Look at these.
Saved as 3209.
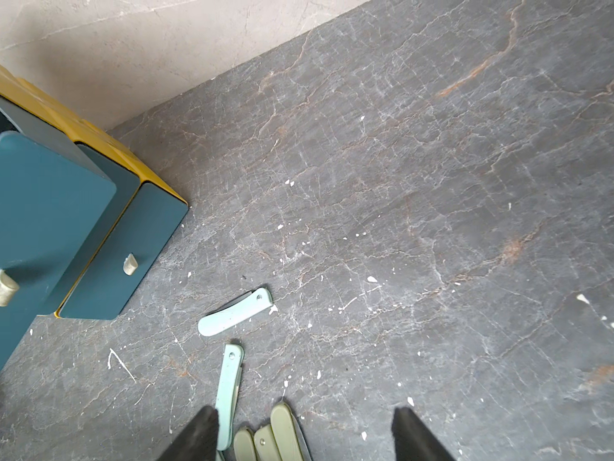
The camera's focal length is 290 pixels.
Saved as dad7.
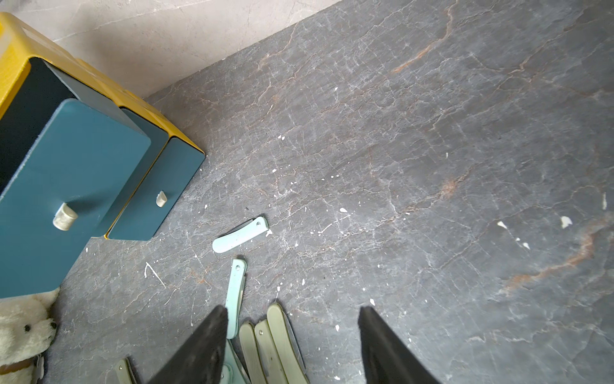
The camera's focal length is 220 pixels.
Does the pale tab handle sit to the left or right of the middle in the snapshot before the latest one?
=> Left
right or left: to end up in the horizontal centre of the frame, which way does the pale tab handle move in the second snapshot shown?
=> Right
